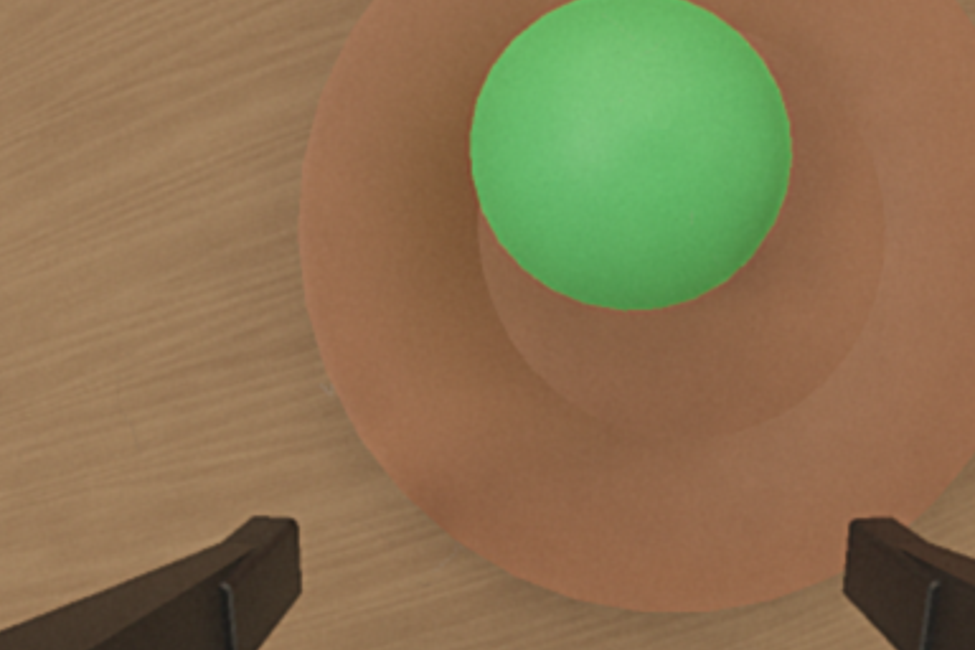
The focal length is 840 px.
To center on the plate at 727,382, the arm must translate right.
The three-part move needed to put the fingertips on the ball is 0.7 cm right, 6.5 cm up and 1.2 cm back.
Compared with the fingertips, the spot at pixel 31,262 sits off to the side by 12.7 cm left.
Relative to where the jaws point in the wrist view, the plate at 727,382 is 2.5 cm up.
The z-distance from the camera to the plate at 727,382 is 17.9 cm.
